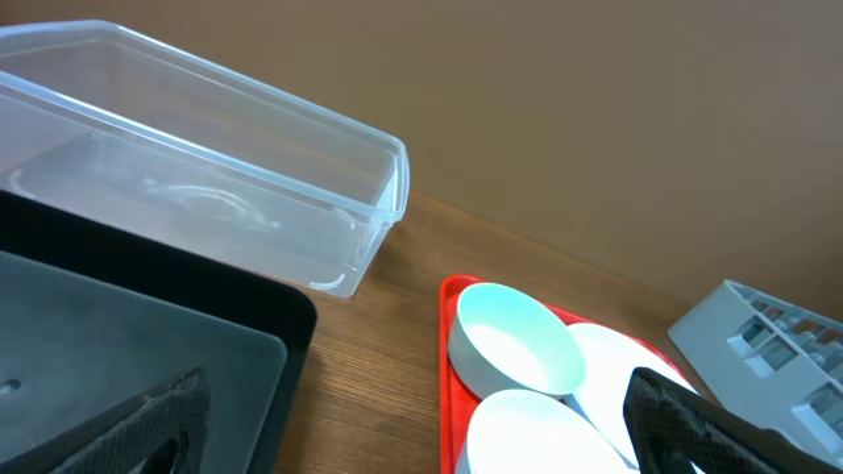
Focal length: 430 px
- Sharing only one half of the picture, right or left, which half would mostly show the black tray at (x=54, y=237)?
- Left
- The black tray at (x=54, y=237) would fall on which page of a book spread, right or left, if the image is printed as-is?
- Left
